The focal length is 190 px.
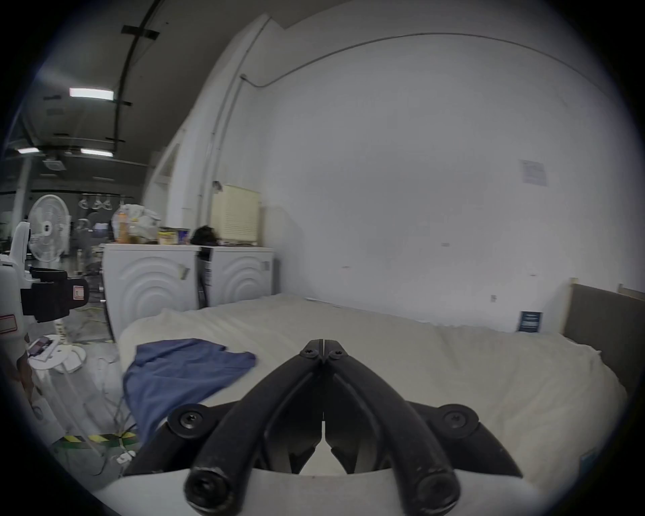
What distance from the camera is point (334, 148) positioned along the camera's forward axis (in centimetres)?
137.2

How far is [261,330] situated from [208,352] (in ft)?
0.86

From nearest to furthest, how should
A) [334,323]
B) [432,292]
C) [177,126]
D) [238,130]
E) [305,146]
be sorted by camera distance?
[334,323]
[432,292]
[305,146]
[238,130]
[177,126]

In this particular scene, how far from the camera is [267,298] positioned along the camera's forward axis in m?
1.23

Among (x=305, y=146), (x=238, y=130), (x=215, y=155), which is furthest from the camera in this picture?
(x=238, y=130)

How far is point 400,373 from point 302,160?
1.67 metres

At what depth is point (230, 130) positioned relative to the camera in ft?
5.95

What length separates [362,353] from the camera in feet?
2.04

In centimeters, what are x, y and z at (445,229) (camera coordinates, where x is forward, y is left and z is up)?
(96.9, -72.6, 16.9)

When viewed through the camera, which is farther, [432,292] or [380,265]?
[380,265]

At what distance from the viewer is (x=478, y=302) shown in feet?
2.78

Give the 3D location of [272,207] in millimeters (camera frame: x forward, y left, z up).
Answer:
(1732, 469, 482)

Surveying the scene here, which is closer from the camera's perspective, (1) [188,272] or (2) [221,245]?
(1) [188,272]

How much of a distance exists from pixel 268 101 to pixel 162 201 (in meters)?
3.75

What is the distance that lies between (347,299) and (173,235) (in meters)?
1.22

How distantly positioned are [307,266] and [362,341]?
884 millimetres

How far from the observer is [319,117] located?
1.45m

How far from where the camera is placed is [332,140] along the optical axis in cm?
137.9

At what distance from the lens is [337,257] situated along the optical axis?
136.6cm

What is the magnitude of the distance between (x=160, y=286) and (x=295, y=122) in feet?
6.01

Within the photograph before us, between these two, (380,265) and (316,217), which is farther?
(316,217)

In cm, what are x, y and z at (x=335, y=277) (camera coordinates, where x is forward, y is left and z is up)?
(137.2, -9.6, -14.0)

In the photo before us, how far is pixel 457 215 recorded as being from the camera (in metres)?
0.93
